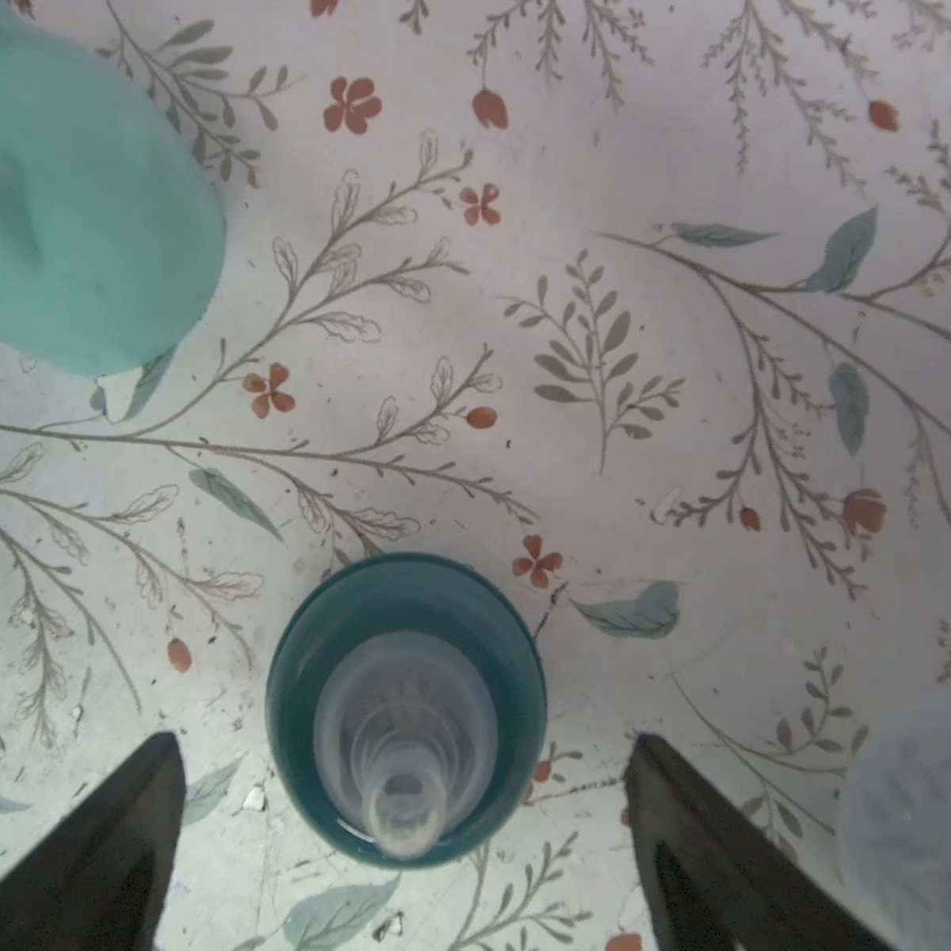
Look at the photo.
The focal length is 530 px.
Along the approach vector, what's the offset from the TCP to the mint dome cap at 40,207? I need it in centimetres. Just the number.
4.9
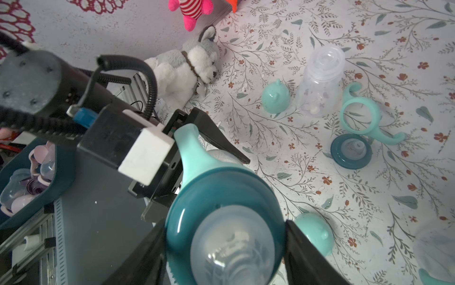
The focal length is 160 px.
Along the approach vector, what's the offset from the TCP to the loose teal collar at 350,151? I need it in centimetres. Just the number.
20.3
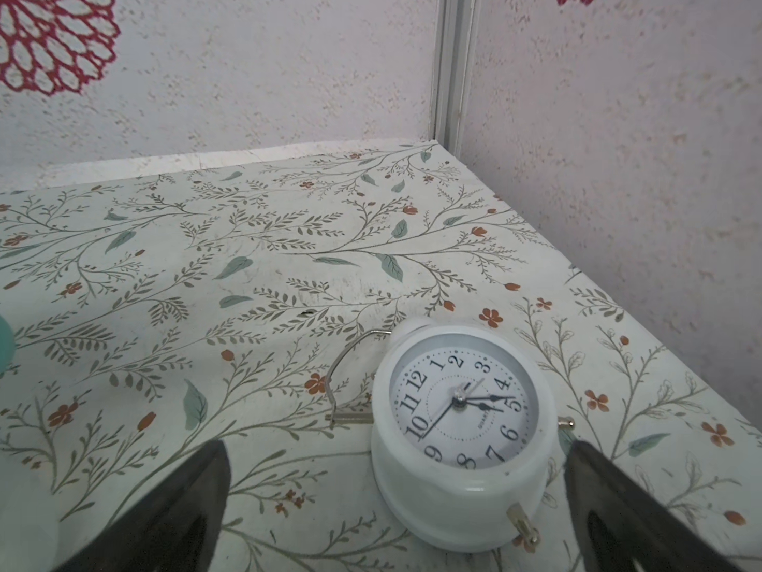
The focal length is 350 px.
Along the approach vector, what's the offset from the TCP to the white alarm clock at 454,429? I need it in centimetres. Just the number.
4.5
